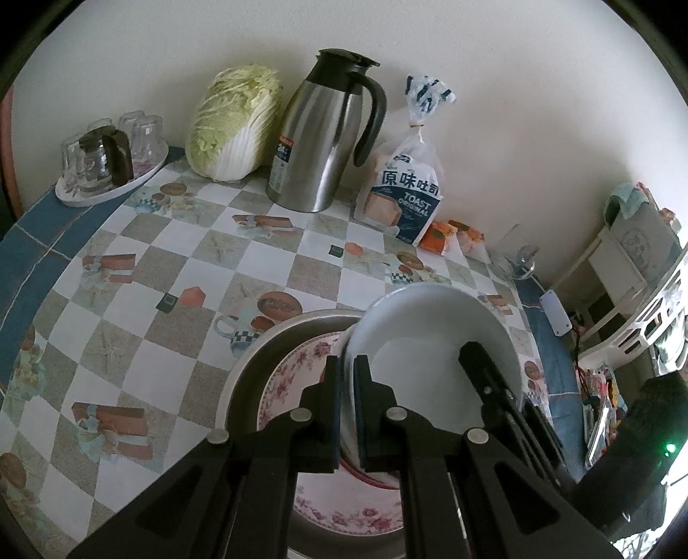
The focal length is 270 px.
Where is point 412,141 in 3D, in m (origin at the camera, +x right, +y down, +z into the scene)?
(0.115, -0.256, 0.373)

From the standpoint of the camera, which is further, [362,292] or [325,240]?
[325,240]

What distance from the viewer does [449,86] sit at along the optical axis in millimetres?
339

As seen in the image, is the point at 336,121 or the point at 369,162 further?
the point at 369,162

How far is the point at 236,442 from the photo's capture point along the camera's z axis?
69mm

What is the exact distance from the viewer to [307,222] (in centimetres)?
41.6

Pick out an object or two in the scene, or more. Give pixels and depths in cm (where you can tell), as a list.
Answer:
- metal basin (254,366): 18.8 cm
- clear glass (516,254)

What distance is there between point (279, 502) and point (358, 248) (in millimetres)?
390

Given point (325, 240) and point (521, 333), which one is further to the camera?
point (521, 333)

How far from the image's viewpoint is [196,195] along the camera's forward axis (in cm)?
37.1

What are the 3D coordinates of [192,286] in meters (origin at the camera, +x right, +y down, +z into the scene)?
(-0.177, -0.011, 0.276)

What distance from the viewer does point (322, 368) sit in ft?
0.750

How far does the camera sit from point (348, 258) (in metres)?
0.391

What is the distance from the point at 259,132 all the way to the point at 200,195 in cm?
14.2

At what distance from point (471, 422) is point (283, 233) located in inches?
13.48

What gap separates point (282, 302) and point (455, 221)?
17.47 inches

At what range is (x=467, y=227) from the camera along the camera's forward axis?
526mm

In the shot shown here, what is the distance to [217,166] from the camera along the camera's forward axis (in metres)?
0.364
